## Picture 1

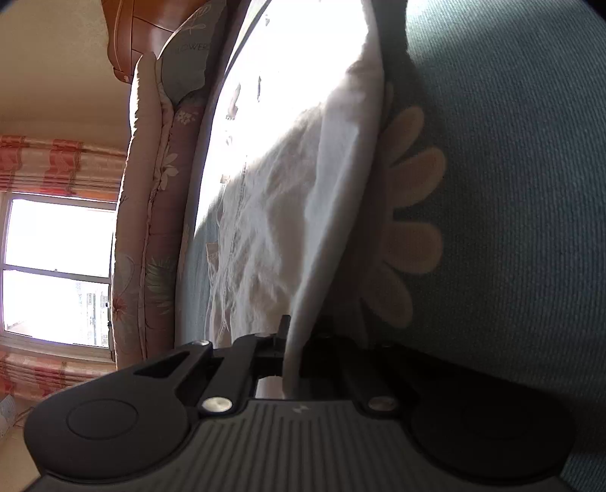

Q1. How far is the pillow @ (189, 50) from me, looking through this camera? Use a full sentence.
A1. From the lens, the pillow @ (189, 50) is about 652 mm away.

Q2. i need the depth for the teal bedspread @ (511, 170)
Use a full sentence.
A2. The estimated depth of the teal bedspread @ (511, 170) from the camera is 56 mm.

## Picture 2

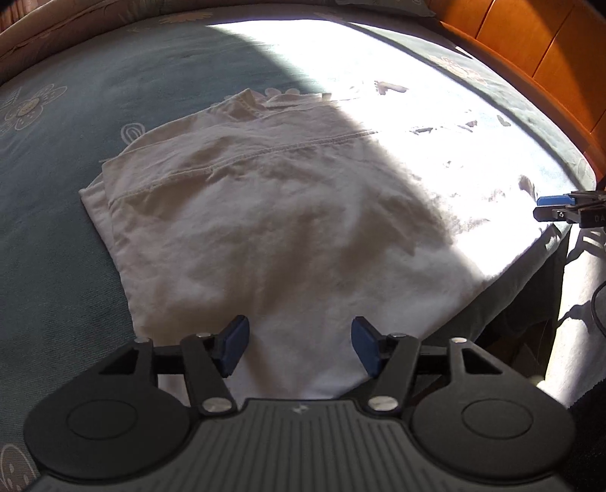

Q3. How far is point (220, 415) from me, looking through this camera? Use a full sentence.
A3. Looking through the camera, point (220, 415) is about 55 mm away.

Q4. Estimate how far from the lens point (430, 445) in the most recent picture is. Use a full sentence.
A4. The distance between the lens and point (430, 445) in the most recent picture is 42 mm.

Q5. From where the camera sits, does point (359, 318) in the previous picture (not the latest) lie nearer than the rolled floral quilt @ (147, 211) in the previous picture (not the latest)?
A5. Yes.

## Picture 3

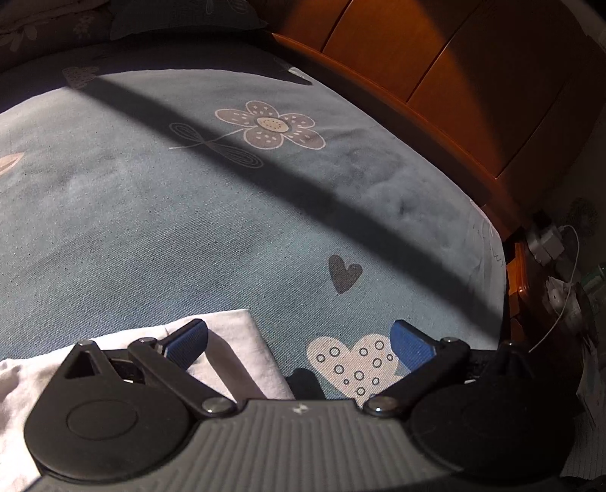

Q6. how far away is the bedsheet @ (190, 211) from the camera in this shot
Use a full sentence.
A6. Relative to the camera, the bedsheet @ (190, 211) sits at a depth of 230 mm.

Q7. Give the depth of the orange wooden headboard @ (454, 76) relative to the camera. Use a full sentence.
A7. The estimated depth of the orange wooden headboard @ (454, 76) from the camera is 438 mm.

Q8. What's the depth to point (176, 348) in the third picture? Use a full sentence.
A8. Point (176, 348) in the third picture has a depth from the camera of 101 mm.

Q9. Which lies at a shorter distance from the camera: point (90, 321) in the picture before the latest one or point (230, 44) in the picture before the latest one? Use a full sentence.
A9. Looking at point (90, 321) in the picture before the latest one and point (230, 44) in the picture before the latest one, what sits nearer the lens is point (90, 321) in the picture before the latest one.

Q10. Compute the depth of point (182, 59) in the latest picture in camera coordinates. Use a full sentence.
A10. In camera coordinates, point (182, 59) in the latest picture has a depth of 433 mm.

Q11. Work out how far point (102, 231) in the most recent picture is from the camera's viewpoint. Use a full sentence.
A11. Point (102, 231) in the most recent picture lies at roughly 183 mm from the camera.

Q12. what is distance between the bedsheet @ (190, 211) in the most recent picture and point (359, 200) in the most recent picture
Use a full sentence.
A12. distance from the bedsheet @ (190, 211) in the most recent picture to point (359, 200) in the most recent picture is roughly 201 mm

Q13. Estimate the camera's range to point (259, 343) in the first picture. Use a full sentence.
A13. From where the picture was taken, point (259, 343) in the first picture is about 98 mm away.

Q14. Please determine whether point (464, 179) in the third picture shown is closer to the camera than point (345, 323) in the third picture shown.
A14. No.

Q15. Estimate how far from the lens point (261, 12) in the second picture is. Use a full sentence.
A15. The photo places point (261, 12) in the second picture at a depth of 538 mm.

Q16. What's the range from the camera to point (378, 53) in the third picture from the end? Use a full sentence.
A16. Seen from the camera, point (378, 53) in the third picture from the end lies at a depth of 96 mm.

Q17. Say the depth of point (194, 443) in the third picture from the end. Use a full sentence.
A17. Point (194, 443) in the third picture from the end has a depth from the camera of 45 mm.

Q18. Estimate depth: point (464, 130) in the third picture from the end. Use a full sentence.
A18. Point (464, 130) in the third picture from the end appears at a camera distance of 69 mm.

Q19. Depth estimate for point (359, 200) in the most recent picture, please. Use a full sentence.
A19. Measured from the camera, point (359, 200) in the most recent picture is 336 mm away.

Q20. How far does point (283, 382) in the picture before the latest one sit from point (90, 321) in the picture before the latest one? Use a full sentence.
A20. The 3D distance between point (90, 321) in the picture before the latest one and point (283, 382) in the picture before the latest one comes to 137 mm.

